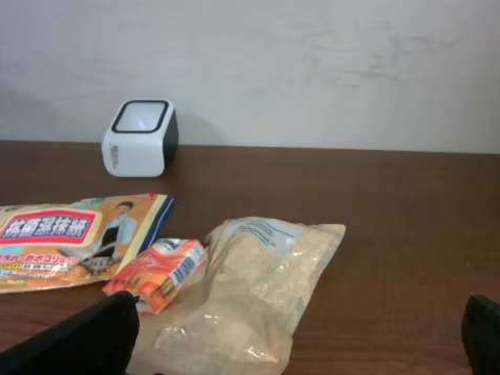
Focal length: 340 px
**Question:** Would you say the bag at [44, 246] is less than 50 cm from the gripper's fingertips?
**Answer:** yes

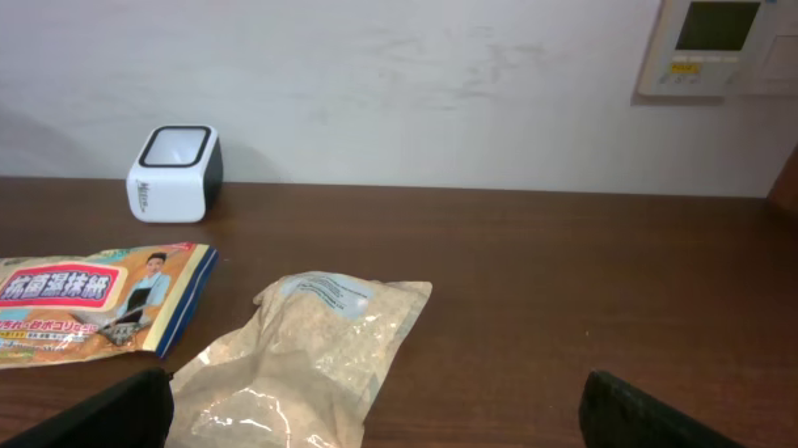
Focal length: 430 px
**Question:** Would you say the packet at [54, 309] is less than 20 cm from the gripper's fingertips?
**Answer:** no

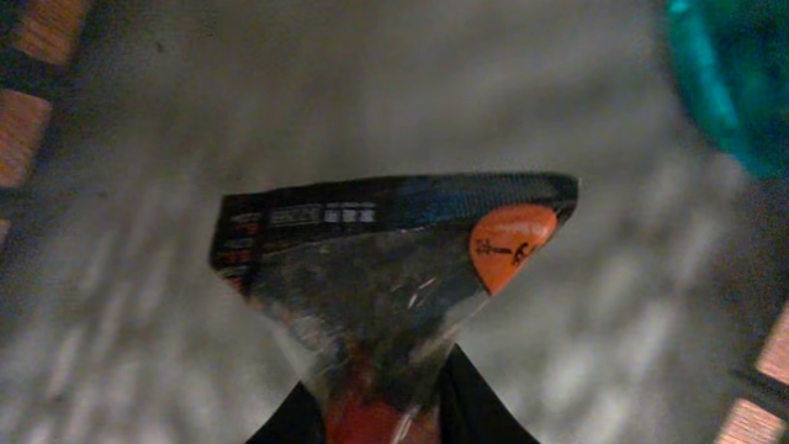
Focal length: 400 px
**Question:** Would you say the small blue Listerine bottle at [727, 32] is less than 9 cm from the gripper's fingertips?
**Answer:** no

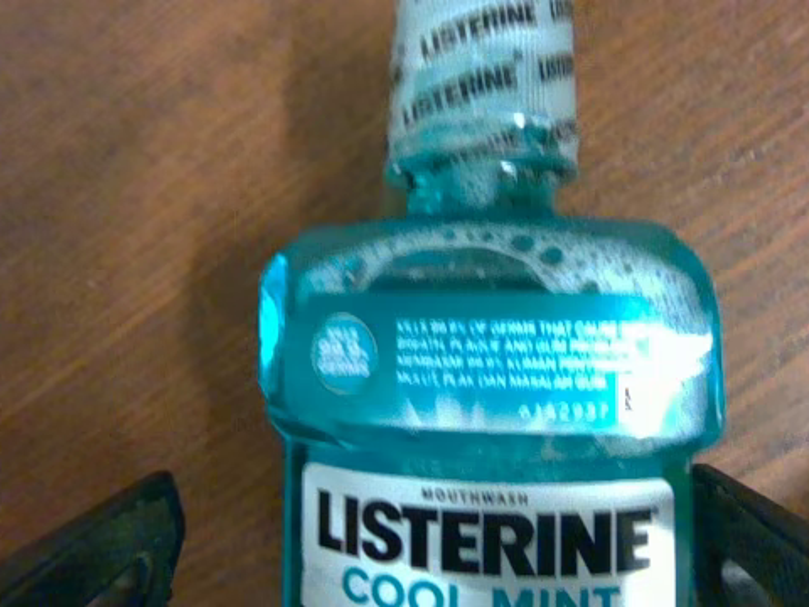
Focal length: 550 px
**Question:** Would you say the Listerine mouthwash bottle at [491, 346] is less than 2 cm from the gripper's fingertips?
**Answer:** no

